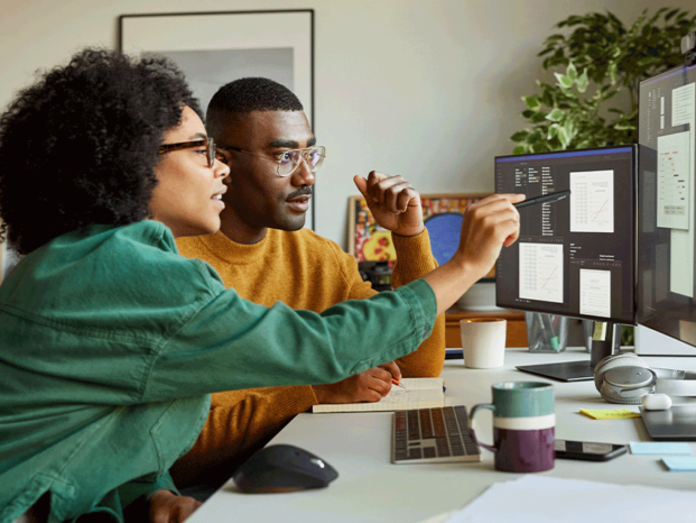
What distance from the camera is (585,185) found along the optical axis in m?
1.42

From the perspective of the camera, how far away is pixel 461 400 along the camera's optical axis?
4.13ft

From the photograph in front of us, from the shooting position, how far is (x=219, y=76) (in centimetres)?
337

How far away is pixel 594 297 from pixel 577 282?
0.05 meters

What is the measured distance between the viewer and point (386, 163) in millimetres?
3299

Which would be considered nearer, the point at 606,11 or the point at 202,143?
the point at 202,143

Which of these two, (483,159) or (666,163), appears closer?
(666,163)

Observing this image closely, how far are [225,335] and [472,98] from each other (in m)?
2.62

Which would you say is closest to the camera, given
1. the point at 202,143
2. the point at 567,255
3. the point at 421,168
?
the point at 202,143

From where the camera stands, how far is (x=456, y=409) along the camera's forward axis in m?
1.12

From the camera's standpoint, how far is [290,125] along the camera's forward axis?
165cm

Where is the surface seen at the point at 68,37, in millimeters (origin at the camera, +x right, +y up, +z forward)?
(-1301, 1042, 3478)

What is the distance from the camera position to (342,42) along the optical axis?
3.29 metres

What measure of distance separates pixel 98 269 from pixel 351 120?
257 cm

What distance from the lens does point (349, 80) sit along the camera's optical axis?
3301 millimetres

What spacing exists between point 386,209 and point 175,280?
631 millimetres

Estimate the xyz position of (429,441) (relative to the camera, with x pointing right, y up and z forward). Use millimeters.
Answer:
(105, -231, 954)

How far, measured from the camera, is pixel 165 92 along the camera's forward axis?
1.10 meters

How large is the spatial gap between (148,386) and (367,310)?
0.26 m

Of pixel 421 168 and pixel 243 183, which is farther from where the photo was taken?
pixel 421 168

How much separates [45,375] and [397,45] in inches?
106

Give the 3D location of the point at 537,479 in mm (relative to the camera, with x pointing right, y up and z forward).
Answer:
(206, -238, 806)

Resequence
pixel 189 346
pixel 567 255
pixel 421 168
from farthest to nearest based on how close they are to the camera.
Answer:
pixel 421 168 → pixel 567 255 → pixel 189 346
